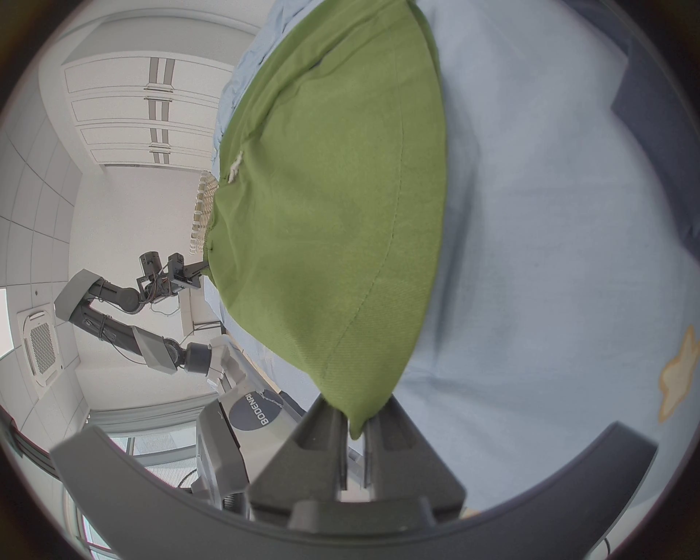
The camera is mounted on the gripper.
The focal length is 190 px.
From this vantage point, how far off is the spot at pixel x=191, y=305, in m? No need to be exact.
2.62 m
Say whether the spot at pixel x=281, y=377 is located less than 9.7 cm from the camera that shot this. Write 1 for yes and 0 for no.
0
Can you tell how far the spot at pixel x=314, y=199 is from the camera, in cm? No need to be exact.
12 cm
